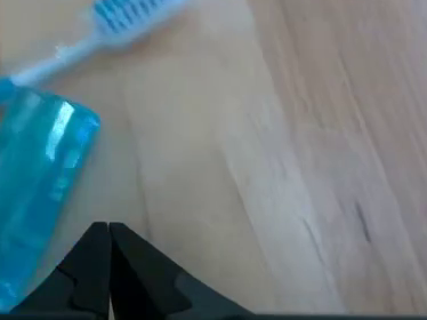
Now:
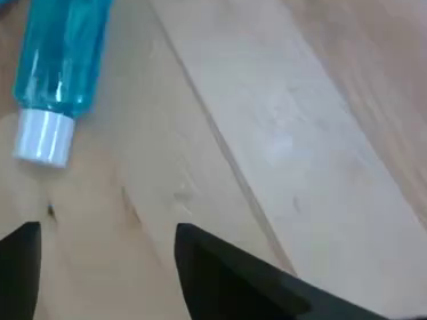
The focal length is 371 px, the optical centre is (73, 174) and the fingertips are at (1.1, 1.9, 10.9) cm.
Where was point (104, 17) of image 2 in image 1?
[73, 188]
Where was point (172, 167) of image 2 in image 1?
out of view
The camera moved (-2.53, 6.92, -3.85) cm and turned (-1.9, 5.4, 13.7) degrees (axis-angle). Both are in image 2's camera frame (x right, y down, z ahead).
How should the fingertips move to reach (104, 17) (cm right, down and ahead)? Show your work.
In image 1: (73, 188)
Lens distortion: small
With the camera's turn undone = (73, 188) rotated by (1.9, -5.4, -13.7) degrees = (40, 180)
Disparity in y = 180 - 17 = 163 px
Pixels from centre = 180 - 174 = 6 px
Depth = (focal length · move down - pixels from centre · move ahead) / disparity = (371 · 6.92 - 6 · (-3.85)) / 163 = (2567.32 - (-23.1)) / 163 = 2590.42 / 163 = 15.9 cm
Right of the camera = (x - centre x) · depth / focal length = (104 - 73) · 15.9 / 371 = 1.3 cm
Down from the camera = (y - centre y) · depth / focal length = (17 - 174) · 15.9 / 371 = -6.7 cm
Offset = (right, down, depth) - fingertips = (1.3, -6.7, 15.9) - (1.1, 1.9, 10.9) = (0.2, -8.6, 5.0) cm
Would closing now pinch that exact spot? no
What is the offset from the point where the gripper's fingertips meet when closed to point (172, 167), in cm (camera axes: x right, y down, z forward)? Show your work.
In image 1: out of view, so can't triangulate
Estimated depth ≈ 15.0 cm
Right of the camera = (x - centre x) · depth / focal length = (172 - 73) · 15.0 / 371 = 4.0 cm
Down from the camera = (y - centre y) · depth / focal length = (167 - 174) · 15.0 / 371 = -0.3 cm
Offset = (right, down, depth) - fingertips = (4.0, -0.3, 15.0) - (1.1, 1.9, 10.9) = (2.9, -2.2, 4.1) cm
Would closing now pinch that exact spot? no
